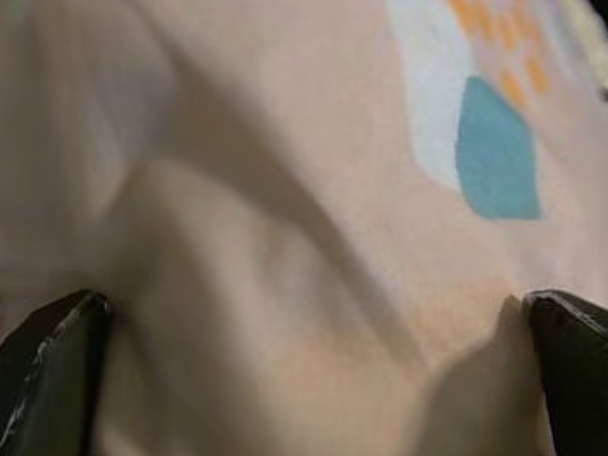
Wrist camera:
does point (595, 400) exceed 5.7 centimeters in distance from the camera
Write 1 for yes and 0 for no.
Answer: 1
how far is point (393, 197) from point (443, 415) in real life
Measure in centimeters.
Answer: Point (443, 415) and point (393, 197) are 3.1 centimeters apart.
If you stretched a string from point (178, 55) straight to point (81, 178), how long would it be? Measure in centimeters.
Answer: The vector from point (178, 55) to point (81, 178) has a length of 2.2 centimeters.
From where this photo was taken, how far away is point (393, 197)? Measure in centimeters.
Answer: Point (393, 197) is at a depth of 10.0 centimeters.
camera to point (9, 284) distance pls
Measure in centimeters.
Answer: The camera sees point (9, 284) at a depth of 10.5 centimeters.
